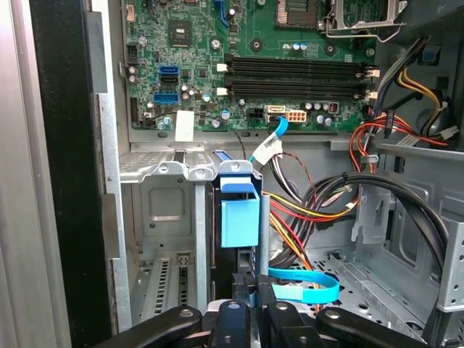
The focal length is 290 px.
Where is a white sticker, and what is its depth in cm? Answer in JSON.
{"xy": [185, 125], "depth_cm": 22.1}
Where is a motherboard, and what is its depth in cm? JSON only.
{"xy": [239, 30], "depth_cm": 26.8}
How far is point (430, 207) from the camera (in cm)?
22.1
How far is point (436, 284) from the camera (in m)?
0.225
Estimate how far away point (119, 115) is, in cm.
24.1
